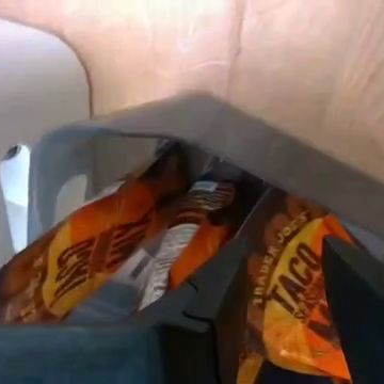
From the camera's point of view, which is nearer: the point at (82, 257) or the point at (51, 84)?
[A] the point at (82, 257)
[B] the point at (51, 84)
A
What is the direct line distance between the grey tray at (258, 151) and the point at (372, 117)?
[A] 19 millimetres
[B] 106 millimetres
[C] 59 millimetres
[D] 33 millimetres
C
depth of the point at (299, 144)
[A] 252 millimetres
[B] 71 millimetres
[C] 165 millimetres
[D] 108 millimetres
C
Is it the case that the point at (285, 100) lies farther from the camera than the grey tray at (258, 151)?
[A] No
[B] Yes
B
Tell me the distance from the viewpoint to the point at (283, 65).
[A] 318 millimetres
[B] 154 millimetres
B
I need the actual distance from the point at (283, 65) to the point at (82, 257), not the on-screen one.
[A] 55 millimetres
[B] 121 millimetres
[C] 25 millimetres
B
What depth would a depth sensor at the camera report for the point at (372, 117)?
[A] 72 millimetres
[B] 148 millimetres
B
What's the camera depth reading for the point at (365, 120)?
[A] 73 millimetres
[B] 150 millimetres
[C] 627 millimetres
[D] 307 millimetres
B
